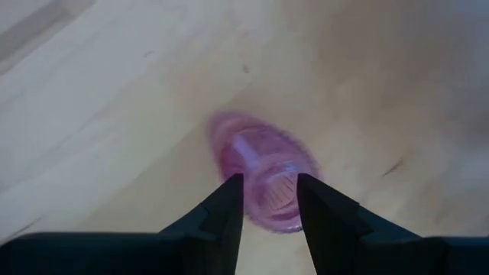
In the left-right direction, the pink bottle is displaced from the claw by 0.3 cm left.
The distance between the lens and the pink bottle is 17.6 cm.
